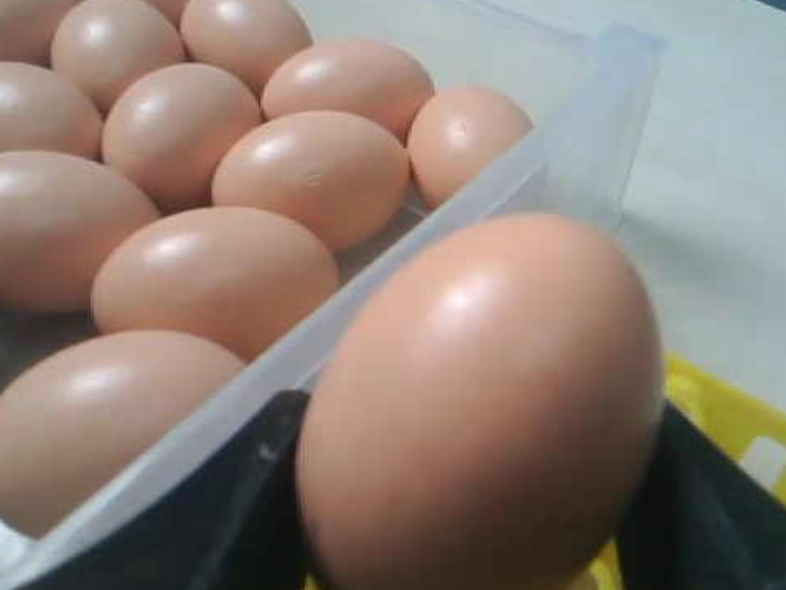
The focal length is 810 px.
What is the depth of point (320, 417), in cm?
9.5
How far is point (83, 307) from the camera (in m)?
0.22
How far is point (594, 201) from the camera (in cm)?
27.5
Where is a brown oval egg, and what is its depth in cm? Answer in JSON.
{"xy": [38, 216], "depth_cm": 20.7}
